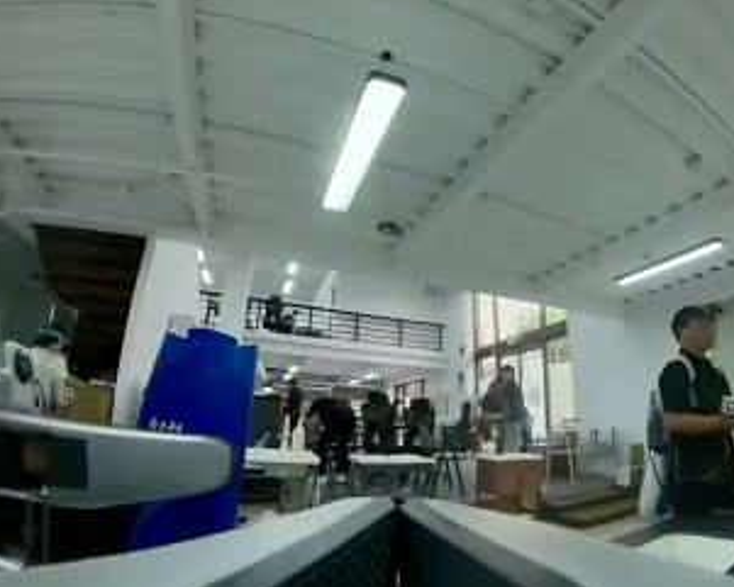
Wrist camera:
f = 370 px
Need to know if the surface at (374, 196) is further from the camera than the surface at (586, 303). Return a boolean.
False

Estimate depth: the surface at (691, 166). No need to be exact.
2.1 meters

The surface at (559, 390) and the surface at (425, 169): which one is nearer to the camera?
The surface at (425, 169)

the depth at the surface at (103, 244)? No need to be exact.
3.5 meters

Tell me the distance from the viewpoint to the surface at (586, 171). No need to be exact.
2.4 meters

